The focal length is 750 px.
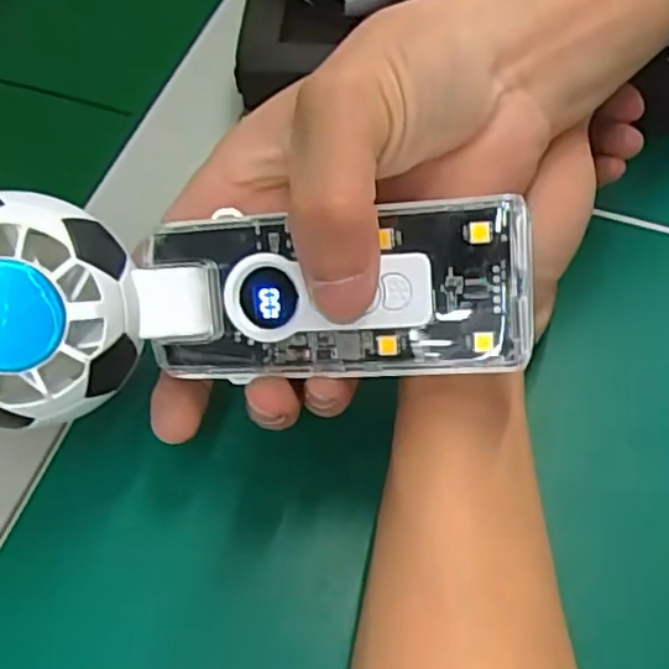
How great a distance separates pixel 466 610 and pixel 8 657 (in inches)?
5.52

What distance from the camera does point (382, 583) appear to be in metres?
0.187

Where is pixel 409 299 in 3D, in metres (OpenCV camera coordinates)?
(0.019, -0.008, 0.189)

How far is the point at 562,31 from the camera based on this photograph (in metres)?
0.218

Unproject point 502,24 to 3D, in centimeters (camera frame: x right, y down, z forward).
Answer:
(4.6, -8.4, 21.1)

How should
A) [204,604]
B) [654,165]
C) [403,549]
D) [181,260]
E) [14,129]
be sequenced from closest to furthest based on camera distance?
[403,549] < [181,260] < [204,604] < [654,165] < [14,129]

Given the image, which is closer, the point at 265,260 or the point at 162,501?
the point at 265,260

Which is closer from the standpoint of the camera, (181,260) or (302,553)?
(181,260)

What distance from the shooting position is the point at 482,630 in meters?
0.169

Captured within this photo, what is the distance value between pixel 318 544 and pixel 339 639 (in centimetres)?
3.1

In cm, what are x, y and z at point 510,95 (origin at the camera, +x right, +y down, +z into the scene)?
(4.9, -6.6, 21.3)

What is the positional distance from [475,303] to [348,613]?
108 mm

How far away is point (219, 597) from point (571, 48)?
197 mm

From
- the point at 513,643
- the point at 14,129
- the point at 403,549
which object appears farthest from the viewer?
the point at 14,129

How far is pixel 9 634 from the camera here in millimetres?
223

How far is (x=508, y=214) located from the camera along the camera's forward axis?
0.609 ft

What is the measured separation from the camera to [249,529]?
0.243 meters

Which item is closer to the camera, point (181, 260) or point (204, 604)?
point (181, 260)

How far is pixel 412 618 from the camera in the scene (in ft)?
0.573

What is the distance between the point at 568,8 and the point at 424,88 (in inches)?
2.53

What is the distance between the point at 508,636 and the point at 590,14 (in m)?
0.174

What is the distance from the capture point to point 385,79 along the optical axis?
18.4 centimetres

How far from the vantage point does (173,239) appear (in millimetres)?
211
